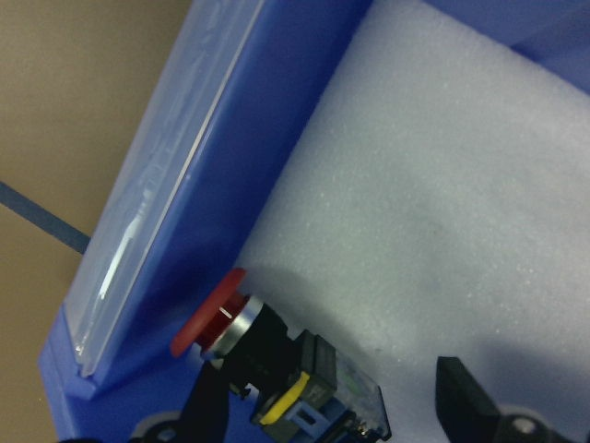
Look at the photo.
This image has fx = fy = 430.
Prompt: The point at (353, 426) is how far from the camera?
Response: Approximately 14.4 cm

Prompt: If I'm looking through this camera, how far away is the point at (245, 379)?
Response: Approximately 14.9 cm

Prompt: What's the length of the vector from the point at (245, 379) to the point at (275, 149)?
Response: Approximately 8.4 cm

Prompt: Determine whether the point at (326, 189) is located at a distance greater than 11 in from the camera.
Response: No

